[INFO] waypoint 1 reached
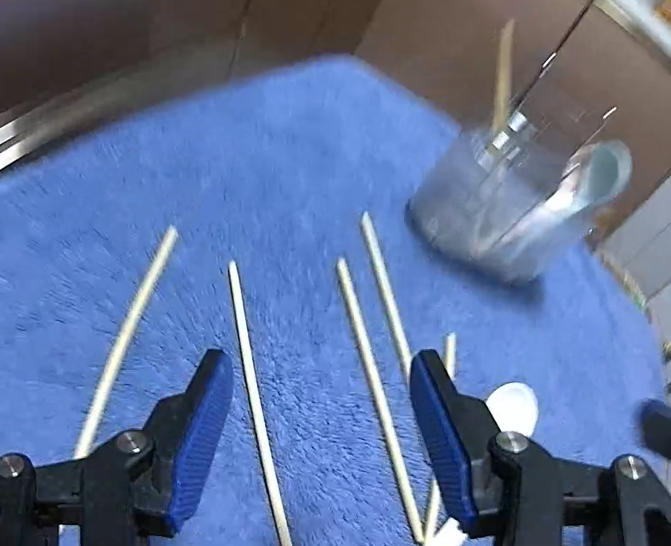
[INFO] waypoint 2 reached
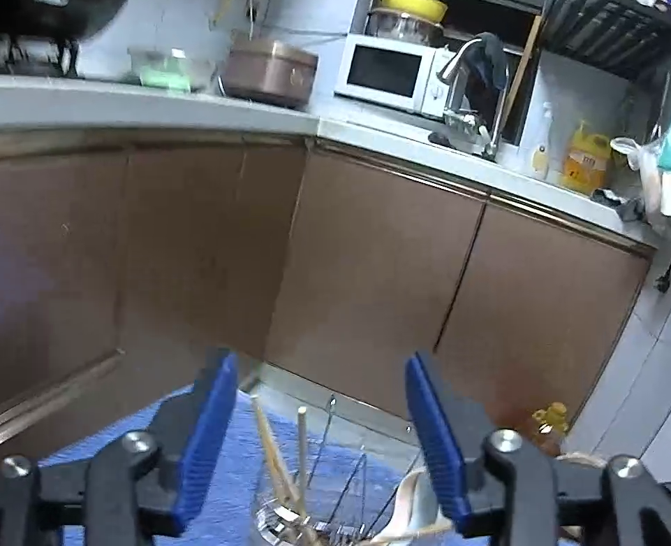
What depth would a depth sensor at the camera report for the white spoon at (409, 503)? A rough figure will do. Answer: The camera is 28 centimetres from the white spoon at (409, 503).
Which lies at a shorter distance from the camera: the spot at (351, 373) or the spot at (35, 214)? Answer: The spot at (35, 214) is nearer the lens.
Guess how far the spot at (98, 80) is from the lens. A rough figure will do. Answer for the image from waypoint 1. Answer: Estimated at 37 centimetres.
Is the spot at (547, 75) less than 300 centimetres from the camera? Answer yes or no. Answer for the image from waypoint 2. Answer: yes
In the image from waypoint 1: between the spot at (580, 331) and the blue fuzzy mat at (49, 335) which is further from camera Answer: My answer is the spot at (580, 331).
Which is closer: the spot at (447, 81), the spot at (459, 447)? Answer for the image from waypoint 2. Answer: The spot at (459, 447), I think.
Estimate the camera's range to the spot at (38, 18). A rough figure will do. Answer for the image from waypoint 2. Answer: The depth is 43 centimetres.
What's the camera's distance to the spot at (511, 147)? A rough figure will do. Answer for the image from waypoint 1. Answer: Close to 29 centimetres.
